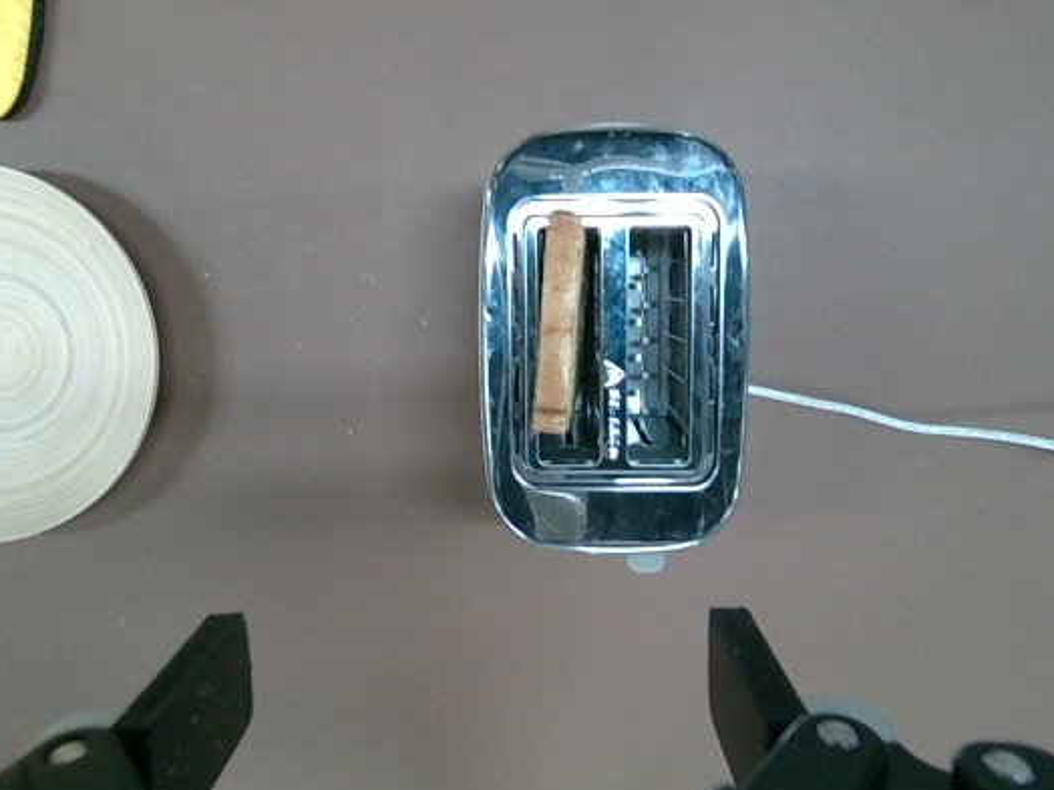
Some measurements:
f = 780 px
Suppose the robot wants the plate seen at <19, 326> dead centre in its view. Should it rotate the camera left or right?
Left.
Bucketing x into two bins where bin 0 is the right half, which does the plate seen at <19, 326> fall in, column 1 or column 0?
Column 1.
